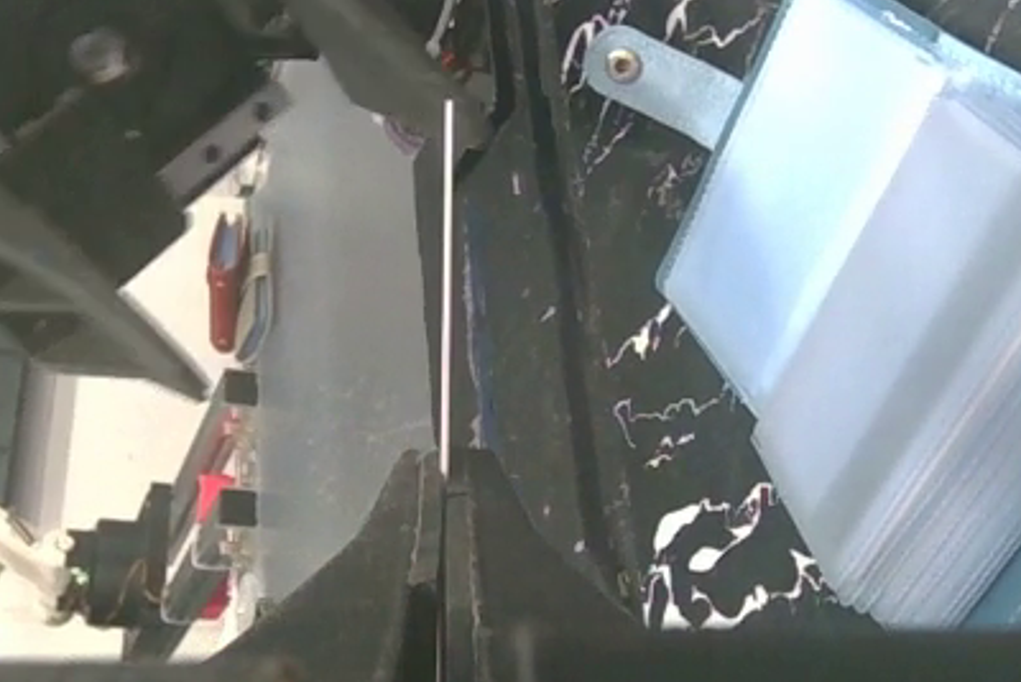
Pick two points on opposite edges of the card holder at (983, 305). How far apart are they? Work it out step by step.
Actual size ≈ 9.9 cm
Edge pixels: (770, 466), (1015, 74)
Size in pixels = √((1015 − 770)² + (466 − 74)²) = 462 px
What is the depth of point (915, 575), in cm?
21.5
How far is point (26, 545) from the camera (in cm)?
111.4
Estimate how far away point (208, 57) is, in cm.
31.3
